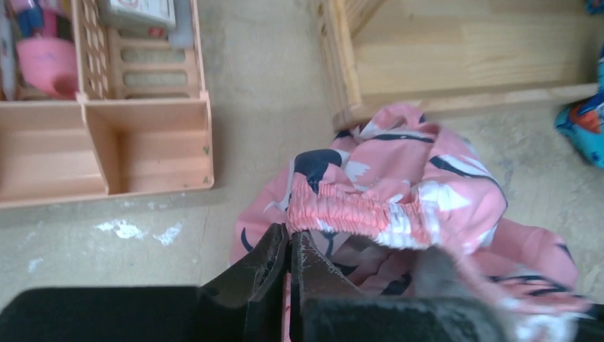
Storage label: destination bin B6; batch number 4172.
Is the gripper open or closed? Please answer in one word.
Closed
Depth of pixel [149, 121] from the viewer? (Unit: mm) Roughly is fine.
approx. 277 mm
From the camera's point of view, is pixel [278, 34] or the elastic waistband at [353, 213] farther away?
pixel [278, 34]
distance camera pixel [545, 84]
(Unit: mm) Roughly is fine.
approx. 471 mm
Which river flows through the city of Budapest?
The Danube
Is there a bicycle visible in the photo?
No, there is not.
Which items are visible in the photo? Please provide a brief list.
Pink patterned fabric, peach plastic organiser, wooden tray, black gripper
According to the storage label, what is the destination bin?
The destination bin is B6.
